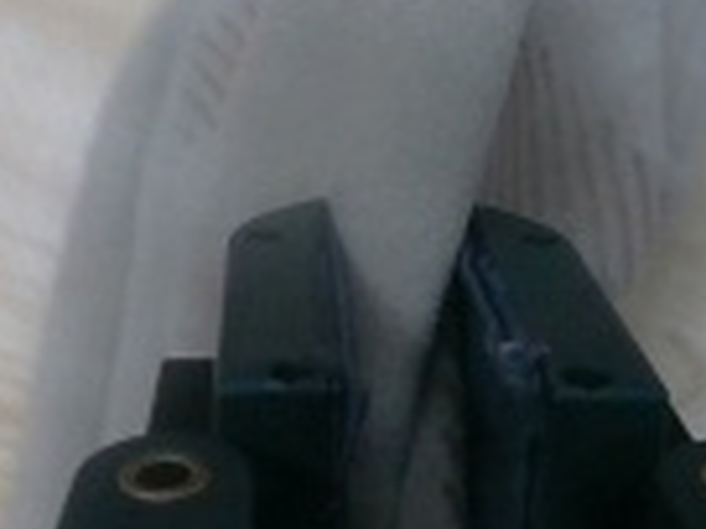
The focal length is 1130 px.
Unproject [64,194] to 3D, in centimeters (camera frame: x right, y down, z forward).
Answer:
(-3.9, -1.0, 15.1)

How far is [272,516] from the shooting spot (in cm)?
7.2

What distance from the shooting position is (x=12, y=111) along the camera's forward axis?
6.22 inches

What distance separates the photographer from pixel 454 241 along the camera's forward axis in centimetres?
9.4

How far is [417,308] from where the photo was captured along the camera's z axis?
0.093 m

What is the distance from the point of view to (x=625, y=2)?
0.113m

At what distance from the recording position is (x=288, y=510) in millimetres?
72

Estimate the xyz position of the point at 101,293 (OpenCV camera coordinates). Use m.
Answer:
(-0.032, 0.004, 0.141)

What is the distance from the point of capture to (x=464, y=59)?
0.091 m

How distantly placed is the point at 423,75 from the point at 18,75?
89 mm

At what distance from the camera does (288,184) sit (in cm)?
9.5

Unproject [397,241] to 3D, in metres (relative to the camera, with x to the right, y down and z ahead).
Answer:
(0.003, -0.002, 0.093)

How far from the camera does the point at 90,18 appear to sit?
0.166 m
